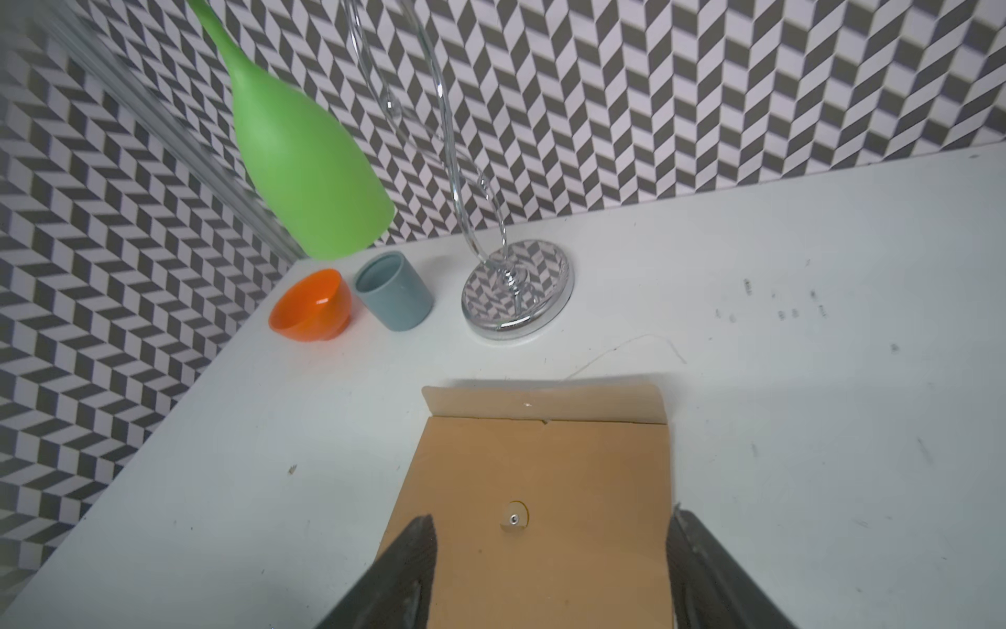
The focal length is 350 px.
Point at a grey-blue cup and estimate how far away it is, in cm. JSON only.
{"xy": [389, 286], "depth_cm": 42.5}
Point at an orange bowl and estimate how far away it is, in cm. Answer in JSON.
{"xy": [326, 308], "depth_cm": 47.2}
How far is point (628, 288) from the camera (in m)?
0.396
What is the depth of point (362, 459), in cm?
36.2
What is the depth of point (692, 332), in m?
0.336
